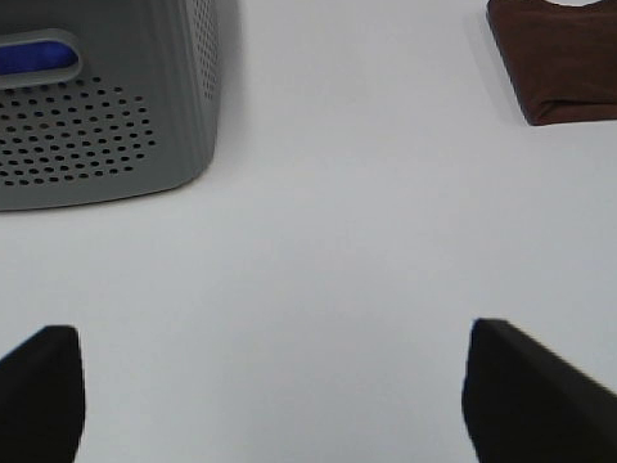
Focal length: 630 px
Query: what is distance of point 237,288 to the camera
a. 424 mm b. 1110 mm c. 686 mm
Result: a.
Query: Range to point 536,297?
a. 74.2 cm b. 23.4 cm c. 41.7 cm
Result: c.
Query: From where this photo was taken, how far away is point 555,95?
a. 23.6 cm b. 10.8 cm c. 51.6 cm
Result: c.
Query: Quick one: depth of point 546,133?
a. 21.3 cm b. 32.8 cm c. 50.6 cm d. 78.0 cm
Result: c.
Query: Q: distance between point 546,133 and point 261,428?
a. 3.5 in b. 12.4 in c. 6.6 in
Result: b.
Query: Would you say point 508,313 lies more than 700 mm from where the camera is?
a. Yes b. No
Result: b.
